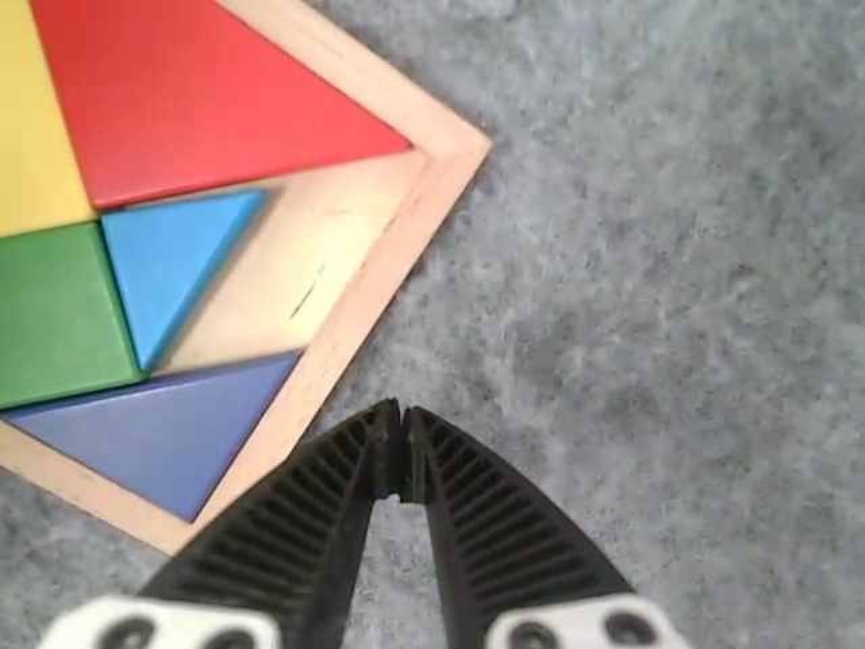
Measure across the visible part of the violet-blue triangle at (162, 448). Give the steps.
Real size: about 3.3 cm
Edge pixels: (149, 380), (177, 517)
Size in the image = sqrt((177 - 149)^2 + (517 - 380)^2) = 140 px
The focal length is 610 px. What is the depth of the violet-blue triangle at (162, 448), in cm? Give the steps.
Distance from the camera = focal length * real size / size in the image = 610 * 3.3 / 140 = 14.4 cm
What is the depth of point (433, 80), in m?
0.137
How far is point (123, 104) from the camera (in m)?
0.125
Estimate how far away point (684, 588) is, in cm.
16.5
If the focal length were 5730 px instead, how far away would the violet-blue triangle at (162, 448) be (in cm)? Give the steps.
Distance from the camera = focal length * real size / size in the image = 5730 * 3.3 / 140 = 135.1 cm
